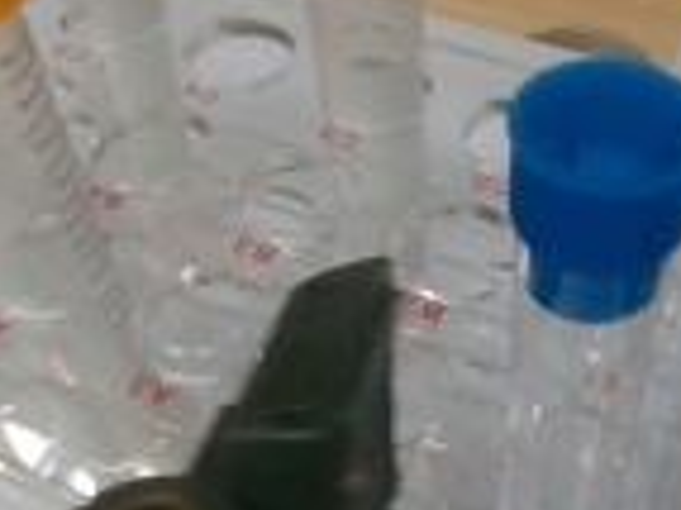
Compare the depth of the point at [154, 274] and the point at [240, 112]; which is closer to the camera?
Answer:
the point at [154, 274]
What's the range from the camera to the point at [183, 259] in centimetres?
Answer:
13.9 cm
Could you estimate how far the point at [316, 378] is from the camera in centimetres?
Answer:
8.0 cm
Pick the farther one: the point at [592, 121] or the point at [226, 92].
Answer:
the point at [226, 92]
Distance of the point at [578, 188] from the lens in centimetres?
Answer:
6.7 cm
